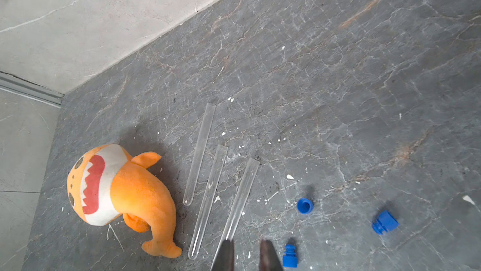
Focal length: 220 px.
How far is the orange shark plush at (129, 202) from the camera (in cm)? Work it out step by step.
Physical size ≈ 15.4 cm
Opposite edges: (75, 211), (171, 196)
Size in pixels = √((171 - 75)² + (211 - 196)²) = 97 px
Depth = focal length · physical size / size in pixels = 220 · 15.4 / 97 = 34.9 cm
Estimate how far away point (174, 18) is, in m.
0.482
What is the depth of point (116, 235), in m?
0.398
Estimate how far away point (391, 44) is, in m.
0.252
